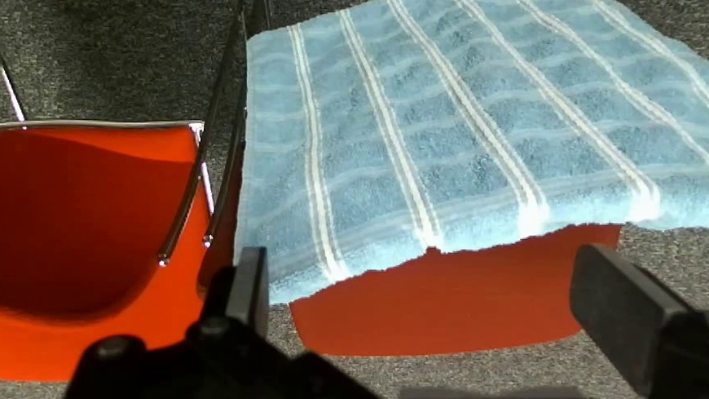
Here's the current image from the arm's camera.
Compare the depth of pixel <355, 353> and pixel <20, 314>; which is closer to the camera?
pixel <20, 314>

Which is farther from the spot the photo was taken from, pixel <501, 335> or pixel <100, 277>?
pixel <501, 335>

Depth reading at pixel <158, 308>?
approx. 75.1 cm

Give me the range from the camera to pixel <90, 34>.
approx. 98.1 cm

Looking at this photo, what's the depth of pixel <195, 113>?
approx. 108.6 cm

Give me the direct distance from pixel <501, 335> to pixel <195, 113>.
approx. 69.2 cm

